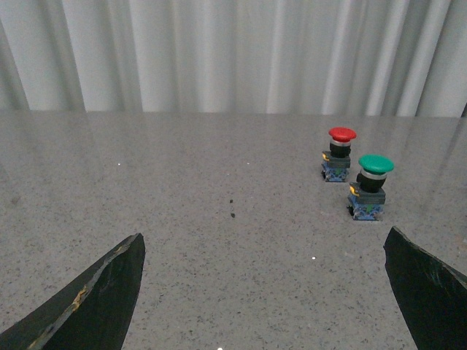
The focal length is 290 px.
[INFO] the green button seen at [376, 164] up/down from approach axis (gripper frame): down by 79 mm
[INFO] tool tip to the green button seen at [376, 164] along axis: 212 mm
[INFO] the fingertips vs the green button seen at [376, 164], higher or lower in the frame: lower
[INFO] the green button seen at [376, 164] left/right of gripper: right
